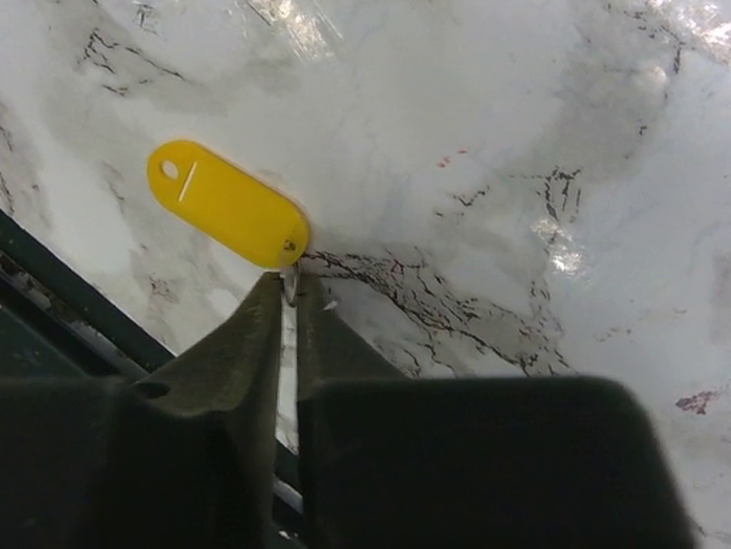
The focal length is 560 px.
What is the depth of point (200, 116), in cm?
14.5
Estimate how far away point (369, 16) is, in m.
0.123
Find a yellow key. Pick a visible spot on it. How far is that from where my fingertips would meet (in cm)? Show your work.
Where the fingertips would meet: pixel (289, 286), depth ≈ 14.9 cm
Yellow key: pixel (193, 181), depth ≈ 15.2 cm
Ahead = object depth − fingertip depth = 15.2 − 14.9 = 0.3 cm
Right of the fingertips ≈ -2.7 cm
Down from the fingertips ≈ -2.8 cm
Total distance = √(ahead² + right² + down²) = √(0.3² + (-2.7)² + (-2.8)²) = 3.9 cm
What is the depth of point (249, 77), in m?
0.137
